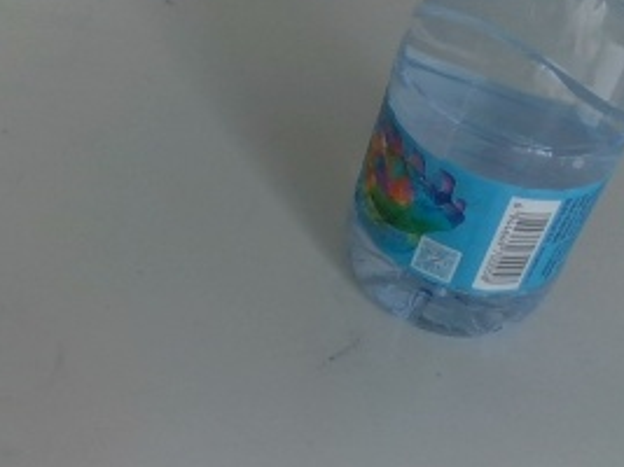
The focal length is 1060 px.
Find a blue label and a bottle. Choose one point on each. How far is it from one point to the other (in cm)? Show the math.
Blue label: at (480, 232), depth ≈ 27.3 cm
Bottle: at (536, 36), depth ≈ 25.0 cm
Gap across the image ≈ 4.7 cm
Depth gap = 27.3 - 25.0 = 2.3 cm
Distance = √(gap across the image² + depth gap²) = √(4.7² + 2.3²) = 5.2 cm
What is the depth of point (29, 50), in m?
0.370
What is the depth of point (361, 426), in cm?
27.7
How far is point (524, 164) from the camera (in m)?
0.262
